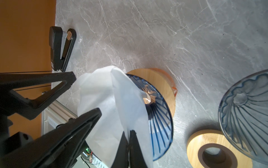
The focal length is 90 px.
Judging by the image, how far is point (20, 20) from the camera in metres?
0.321

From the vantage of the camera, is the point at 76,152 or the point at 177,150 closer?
the point at 76,152

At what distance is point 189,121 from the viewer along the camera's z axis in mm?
218

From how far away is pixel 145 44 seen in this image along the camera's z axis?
23.5 cm

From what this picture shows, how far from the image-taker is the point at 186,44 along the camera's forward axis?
20.0cm

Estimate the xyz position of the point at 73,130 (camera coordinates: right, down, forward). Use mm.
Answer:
(-47, 37, 77)

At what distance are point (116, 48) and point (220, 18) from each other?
0.231 metres

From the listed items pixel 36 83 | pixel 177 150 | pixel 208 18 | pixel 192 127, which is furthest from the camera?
pixel 177 150

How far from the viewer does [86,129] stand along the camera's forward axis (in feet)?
0.311

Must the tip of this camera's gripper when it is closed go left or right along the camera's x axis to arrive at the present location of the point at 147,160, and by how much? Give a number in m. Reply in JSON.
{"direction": "right", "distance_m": 0.018}

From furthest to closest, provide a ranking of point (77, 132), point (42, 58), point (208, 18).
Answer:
point (42, 58)
point (208, 18)
point (77, 132)

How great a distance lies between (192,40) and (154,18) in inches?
3.82

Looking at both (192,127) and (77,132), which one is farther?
(192,127)

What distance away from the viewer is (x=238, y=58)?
0.171 meters

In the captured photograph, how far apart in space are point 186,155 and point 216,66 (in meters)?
0.204

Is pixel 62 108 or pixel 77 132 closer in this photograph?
pixel 77 132

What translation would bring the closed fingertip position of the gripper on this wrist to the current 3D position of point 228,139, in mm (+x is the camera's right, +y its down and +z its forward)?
(131, 22, 31)

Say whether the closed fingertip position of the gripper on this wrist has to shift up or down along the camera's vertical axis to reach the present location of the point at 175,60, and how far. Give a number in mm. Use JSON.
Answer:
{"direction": "up", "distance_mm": 94}

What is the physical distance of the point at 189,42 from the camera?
0.198 meters

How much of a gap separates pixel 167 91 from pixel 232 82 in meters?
0.150

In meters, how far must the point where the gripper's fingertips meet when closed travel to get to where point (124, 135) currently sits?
0.014

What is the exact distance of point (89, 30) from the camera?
29.9 cm

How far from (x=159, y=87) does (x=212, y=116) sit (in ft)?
0.509

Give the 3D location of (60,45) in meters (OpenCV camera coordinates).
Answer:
(-0.233, -0.111, 0.314)

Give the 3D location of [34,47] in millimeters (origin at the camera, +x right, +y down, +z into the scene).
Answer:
(-387, -128, 378)

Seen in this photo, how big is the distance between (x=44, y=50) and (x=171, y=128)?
546mm

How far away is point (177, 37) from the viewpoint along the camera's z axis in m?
0.205
